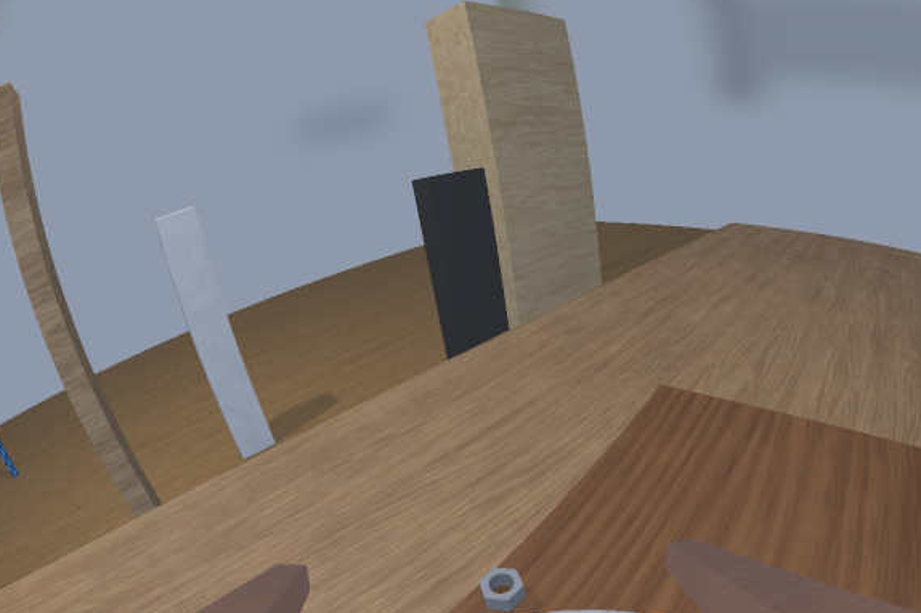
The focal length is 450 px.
Need depth of the nut from the camera. Measure in millimetres. No need to be exact.
Approximately 209 mm.
left or right of the gripper, the nut?
Right.
Are my finger tips less than 300 mm off from pixel (573,506)?
Yes.
What's the remaining forward stroke to pixel (846,435), in millimetres? No need to be exact.
Approximately 135 mm.
State whether pixel (846,435) appears left or right of the gripper.
Right.
